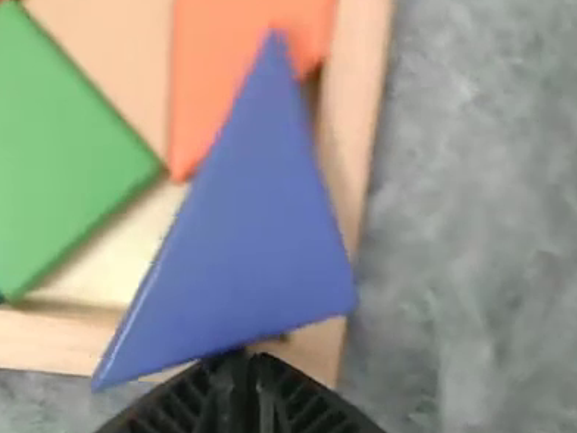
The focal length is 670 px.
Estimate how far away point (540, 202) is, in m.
0.135
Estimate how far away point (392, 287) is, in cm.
13.5
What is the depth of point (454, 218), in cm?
13.4
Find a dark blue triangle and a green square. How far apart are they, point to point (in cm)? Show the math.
Dark blue triangle: pixel (252, 267), depth ≈ 11.2 cm
Green square: pixel (3, 146), depth ≈ 11.3 cm
Gap in the image plane ≈ 4.7 cm
Depth gap = 11.3 − 11.2 = 0.1 cm
Total distance = √(gap in the image plane² + depth gap²) = √(4.7² + 0.1²) = 4.7 cm
